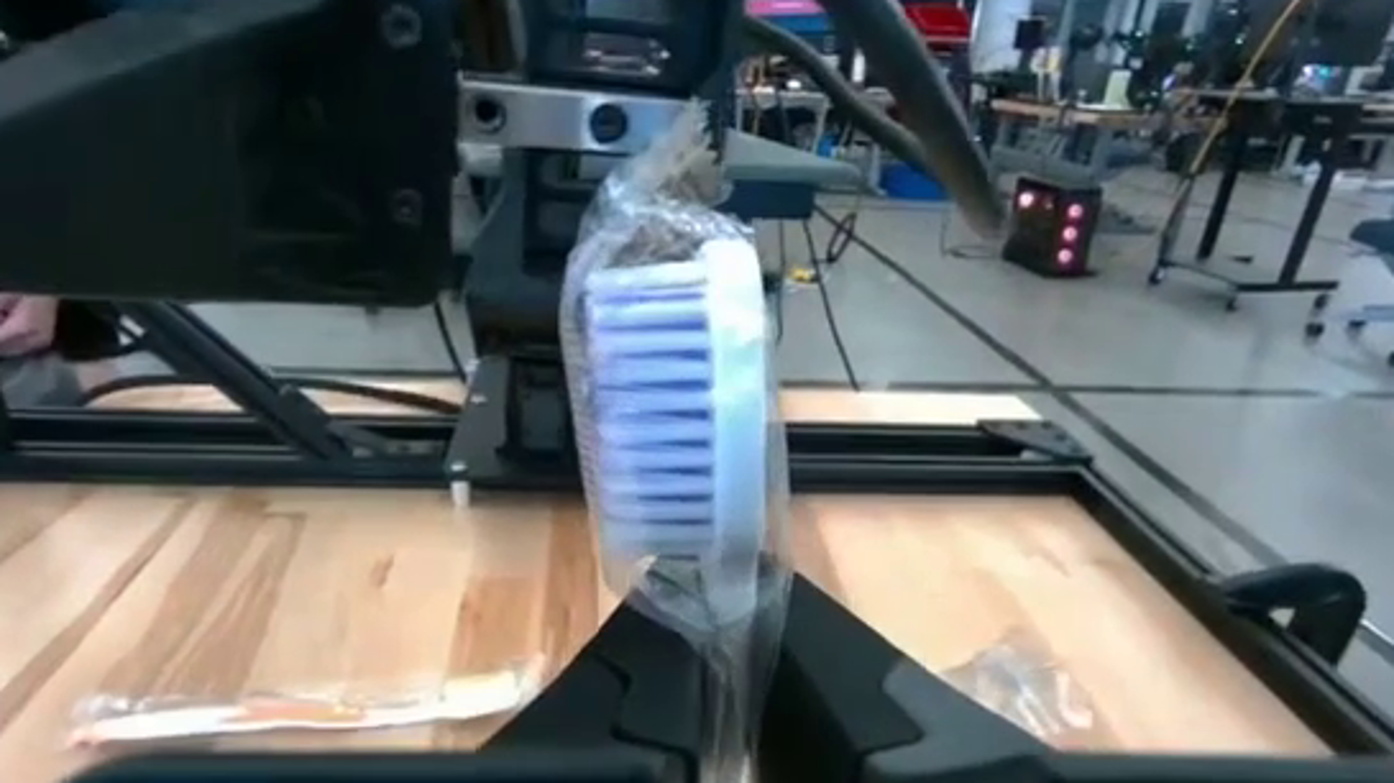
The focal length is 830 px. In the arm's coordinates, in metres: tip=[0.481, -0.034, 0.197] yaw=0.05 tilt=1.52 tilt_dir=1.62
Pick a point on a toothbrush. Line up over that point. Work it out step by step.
Toothbrush: pixel (679, 385)
Spot straight below the gripper: below the image
Offset right in the image ≈ -0.008 m
Offset up in the image ≈ -0.015 m (measured in the arm's xy plane; from this camera angle, the point appears above the landing spot)
Image right, in the arm's axes = (cos(yaw), sin(yaw)) = (cos(0.05), sin(0.05)) = (0.999, 0.050)
Image up, in the arm's axes = (-sin(yaw), cos(yaw)) = (-0.050, 0.999)
Move = offset right · image right + offset up · image up = -0.008 · (0.999, 0.050) + (-0.015) · (-0.050, 0.999) = (-0.007, -0.015) m
Goal = tip + move = (0.481, -0.034) + (-0.007, -0.015) = (0.474, -0.049) m
Length of the move = √((-0.007)² + (-0.015)²) = 0.017 m
Lined up before the move (within 0.02 m)? 0.017 < 0.02, so yes
